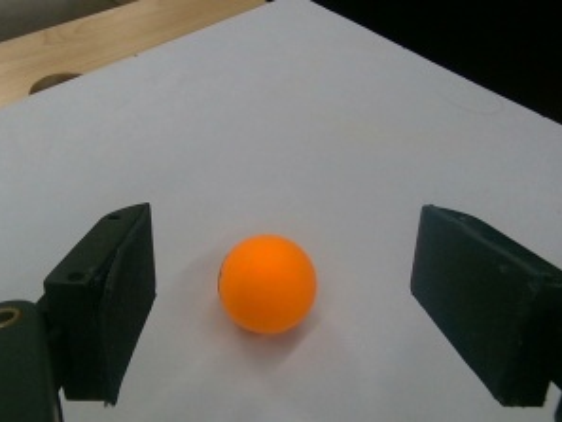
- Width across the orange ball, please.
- 3.8 centimetres.
